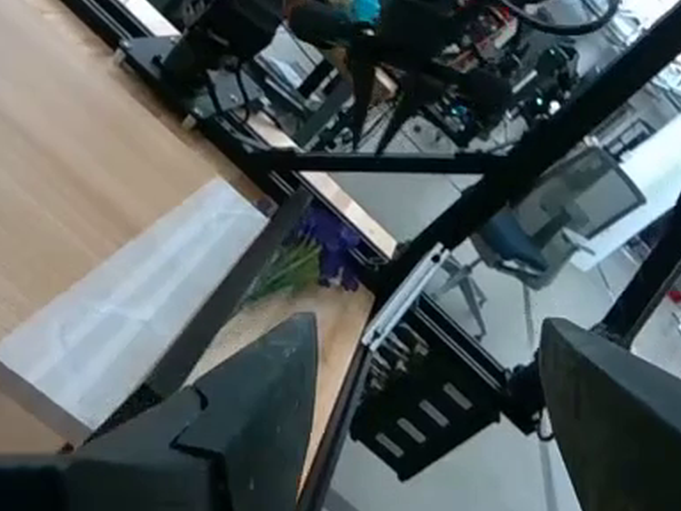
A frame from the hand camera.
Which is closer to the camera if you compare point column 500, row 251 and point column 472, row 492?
Point column 472, row 492.
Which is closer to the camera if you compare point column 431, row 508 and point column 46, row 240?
Point column 46, row 240.
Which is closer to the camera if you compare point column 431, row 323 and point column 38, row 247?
Point column 38, row 247.
